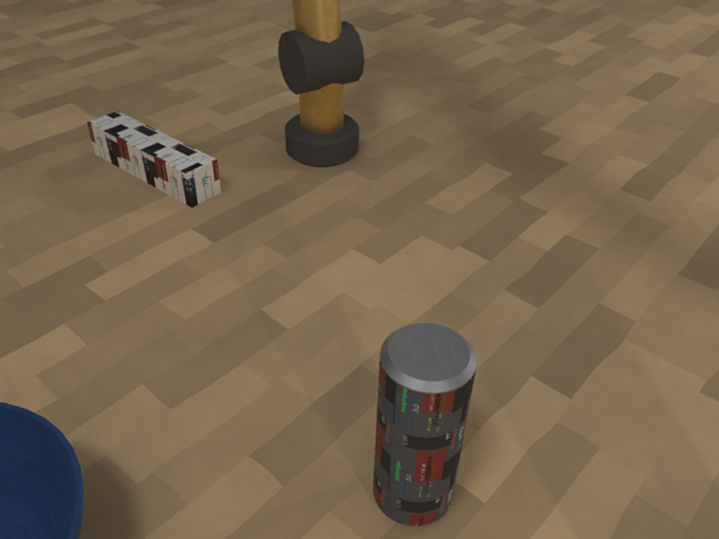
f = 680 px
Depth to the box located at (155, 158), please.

71.9 centimetres

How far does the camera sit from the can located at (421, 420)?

36.5 centimetres

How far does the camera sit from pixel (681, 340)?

57.4 centimetres

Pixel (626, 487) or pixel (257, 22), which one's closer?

pixel (626, 487)

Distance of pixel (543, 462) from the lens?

47.3 centimetres

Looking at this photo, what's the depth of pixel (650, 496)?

45.3 centimetres

